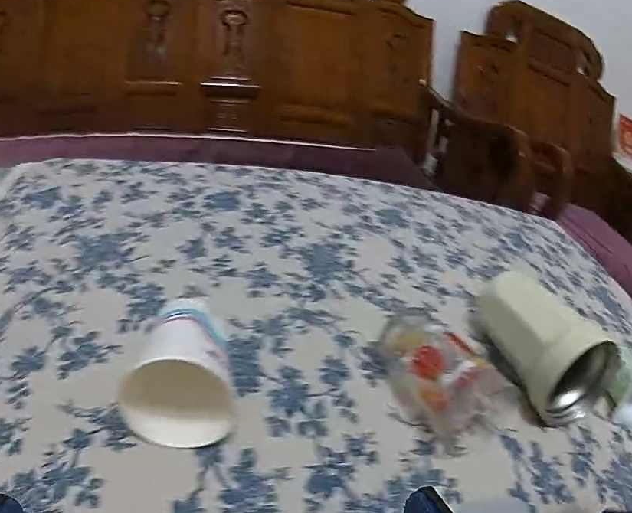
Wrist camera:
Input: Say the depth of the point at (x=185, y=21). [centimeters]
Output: Approximately 120.9 centimeters.
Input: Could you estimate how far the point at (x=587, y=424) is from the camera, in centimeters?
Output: Looks like 36.9 centimeters.
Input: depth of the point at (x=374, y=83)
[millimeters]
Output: 1365 millimeters or so.
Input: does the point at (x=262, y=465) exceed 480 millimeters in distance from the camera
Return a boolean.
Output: false
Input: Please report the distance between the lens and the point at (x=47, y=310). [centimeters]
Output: 35.0 centimeters from the camera.
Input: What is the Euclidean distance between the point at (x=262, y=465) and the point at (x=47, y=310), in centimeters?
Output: Around 22.9 centimeters, point to point.
